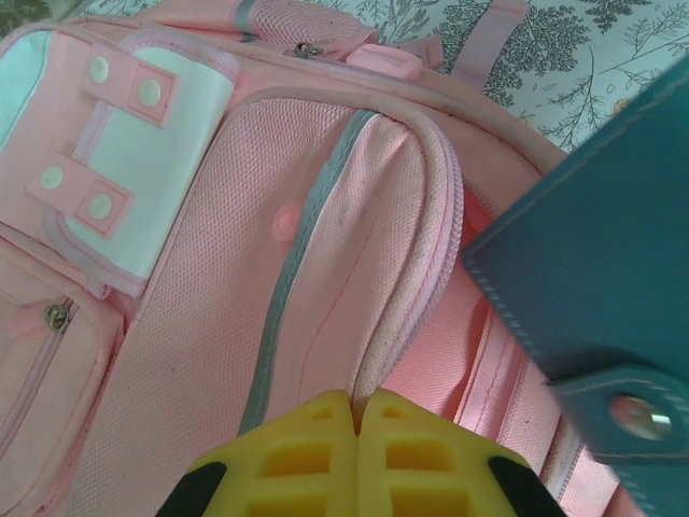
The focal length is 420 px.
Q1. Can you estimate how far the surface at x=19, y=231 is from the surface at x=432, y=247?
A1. 0.224m.

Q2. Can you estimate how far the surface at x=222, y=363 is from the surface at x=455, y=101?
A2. 0.146m.

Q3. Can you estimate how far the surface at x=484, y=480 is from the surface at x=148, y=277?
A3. 0.179m.

